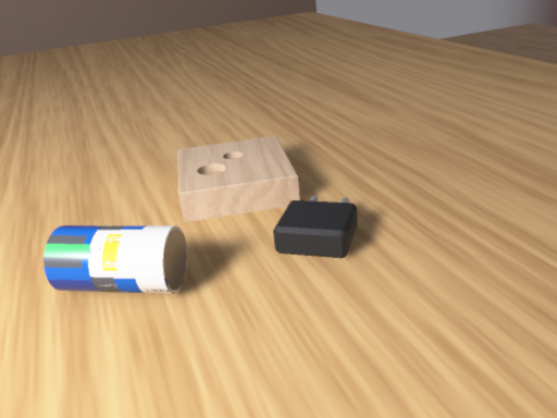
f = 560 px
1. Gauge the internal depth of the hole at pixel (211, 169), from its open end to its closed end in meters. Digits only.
0.005
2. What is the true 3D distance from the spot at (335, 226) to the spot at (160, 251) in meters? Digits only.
0.090
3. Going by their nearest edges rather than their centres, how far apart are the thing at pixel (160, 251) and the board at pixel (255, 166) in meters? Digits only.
0.052
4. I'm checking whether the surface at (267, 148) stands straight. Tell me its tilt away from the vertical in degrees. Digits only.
90
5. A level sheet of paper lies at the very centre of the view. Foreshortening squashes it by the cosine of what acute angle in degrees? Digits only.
64
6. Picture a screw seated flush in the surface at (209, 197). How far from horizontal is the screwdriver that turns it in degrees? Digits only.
0
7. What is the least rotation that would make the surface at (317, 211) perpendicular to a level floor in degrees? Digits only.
90
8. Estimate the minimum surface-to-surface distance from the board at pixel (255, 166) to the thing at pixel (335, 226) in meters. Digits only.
0.013
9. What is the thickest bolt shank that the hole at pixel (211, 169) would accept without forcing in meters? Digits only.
0.019
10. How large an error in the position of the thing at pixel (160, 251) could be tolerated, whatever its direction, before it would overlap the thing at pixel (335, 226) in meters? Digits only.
0.046
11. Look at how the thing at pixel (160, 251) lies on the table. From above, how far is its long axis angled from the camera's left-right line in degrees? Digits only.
10
